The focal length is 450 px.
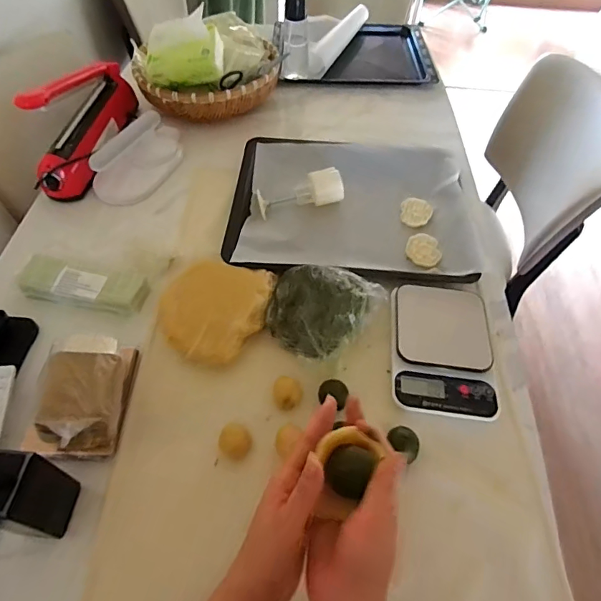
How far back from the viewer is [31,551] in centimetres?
49.9

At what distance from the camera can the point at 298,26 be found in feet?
2.98

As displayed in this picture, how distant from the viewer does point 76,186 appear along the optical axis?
2.467ft

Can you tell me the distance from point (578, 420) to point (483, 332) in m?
0.93

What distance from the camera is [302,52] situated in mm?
962

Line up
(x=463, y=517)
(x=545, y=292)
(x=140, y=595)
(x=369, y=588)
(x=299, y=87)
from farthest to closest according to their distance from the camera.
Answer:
(x=545, y=292) → (x=299, y=87) → (x=463, y=517) → (x=140, y=595) → (x=369, y=588)

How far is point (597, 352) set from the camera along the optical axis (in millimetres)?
1427

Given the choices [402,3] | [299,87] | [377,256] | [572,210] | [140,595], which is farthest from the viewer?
[402,3]

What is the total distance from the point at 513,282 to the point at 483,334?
55.7 centimetres

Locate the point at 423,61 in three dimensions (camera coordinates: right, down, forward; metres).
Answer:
(0.304, -0.594, 1.035)

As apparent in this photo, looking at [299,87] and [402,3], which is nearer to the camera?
[299,87]

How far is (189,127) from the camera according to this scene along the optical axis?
86.6 centimetres

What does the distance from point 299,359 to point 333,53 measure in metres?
0.79

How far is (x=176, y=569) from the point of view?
1.646ft

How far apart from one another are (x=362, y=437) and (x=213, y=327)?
0.865ft

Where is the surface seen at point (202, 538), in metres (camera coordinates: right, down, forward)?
(-0.106, 0.248, 0.516)

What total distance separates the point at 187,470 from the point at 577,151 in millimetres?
925

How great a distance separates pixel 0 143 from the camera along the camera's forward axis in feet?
2.72

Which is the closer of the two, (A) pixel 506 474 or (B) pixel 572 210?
(A) pixel 506 474

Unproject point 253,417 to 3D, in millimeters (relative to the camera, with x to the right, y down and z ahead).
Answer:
(-59, 138, 575)

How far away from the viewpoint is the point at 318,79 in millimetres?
989

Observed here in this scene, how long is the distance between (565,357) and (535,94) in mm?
782

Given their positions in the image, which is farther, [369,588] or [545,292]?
[545,292]
